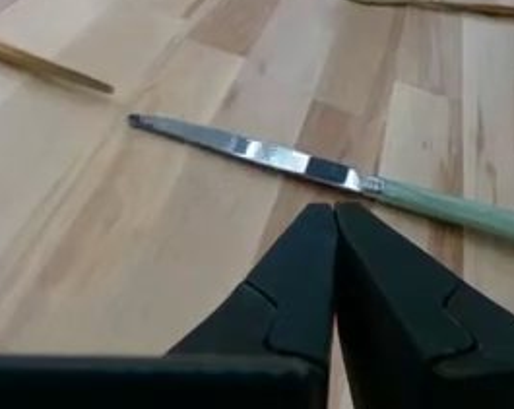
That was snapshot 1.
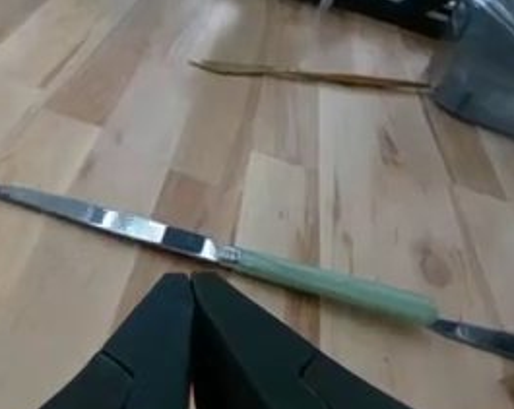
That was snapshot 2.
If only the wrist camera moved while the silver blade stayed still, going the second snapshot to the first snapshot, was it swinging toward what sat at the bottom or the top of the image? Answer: The bottom
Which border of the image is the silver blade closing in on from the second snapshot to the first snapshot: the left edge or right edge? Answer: Right edge
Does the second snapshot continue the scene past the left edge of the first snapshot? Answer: No
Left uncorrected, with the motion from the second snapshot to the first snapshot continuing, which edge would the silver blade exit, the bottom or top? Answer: Top
